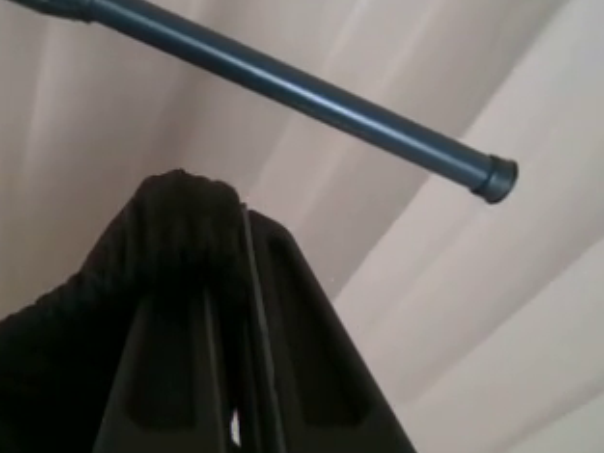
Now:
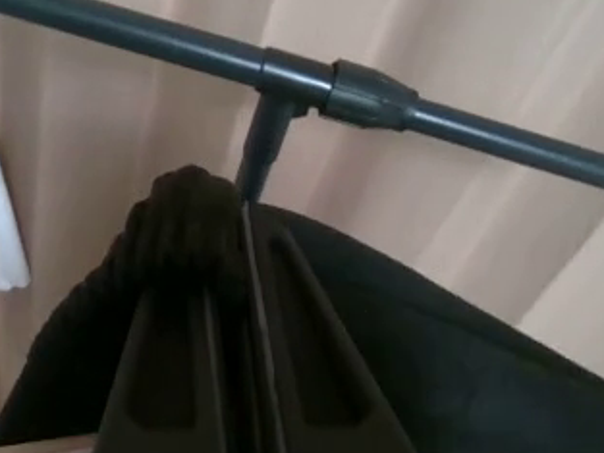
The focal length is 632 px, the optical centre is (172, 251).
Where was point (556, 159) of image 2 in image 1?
[253, 72]
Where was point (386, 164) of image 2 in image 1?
[220, 95]
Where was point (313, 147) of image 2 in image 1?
[145, 67]
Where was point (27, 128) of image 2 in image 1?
out of view
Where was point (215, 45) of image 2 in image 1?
out of view
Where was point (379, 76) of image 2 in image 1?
out of view
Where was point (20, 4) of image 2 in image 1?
out of view
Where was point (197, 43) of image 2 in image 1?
out of view
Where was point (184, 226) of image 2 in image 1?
on the gripper
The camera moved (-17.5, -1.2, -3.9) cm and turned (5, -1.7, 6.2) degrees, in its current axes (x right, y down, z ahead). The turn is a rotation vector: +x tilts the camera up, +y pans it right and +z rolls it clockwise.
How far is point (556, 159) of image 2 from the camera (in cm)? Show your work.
Match in image 1: (253, 72)
Lens distortion: small
Without the rotation = (253, 72) rotated by (-5, 1.7, -6.2) degrees = (254, 121)
Shift in x = 254 - 556 = -302 px
Pixels from centre = 254 - 172 = 82 px
Depth = (focal length * move right - pixels from centre * move ahead) / shift = (632 * (-17.5) - 82 * (-3.9)) / (-302) = (-11060 - (-319.8)) / (-302) = -10740.2 / (-302) = 35.6 cm
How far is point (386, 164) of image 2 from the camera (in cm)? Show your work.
Match in image 1: (220, 95)
Lens distortion: small
Without the rotation = (220, 95) rotated by (-5, 1.7, -6.2) degrees = (224, 147)
Shift in x = 224 - 386 = -162 px
Pixels from centre = 224 - 172 = 52 px
Depth = (focal length * move right - pixels from centre * move ahead) / shift = (632 * (-17.5) - 52 * (-3.9)) / (-162) = (-11060 - (-202.8)) / (-162) = -10857.2 / (-162) = 67.0 cm
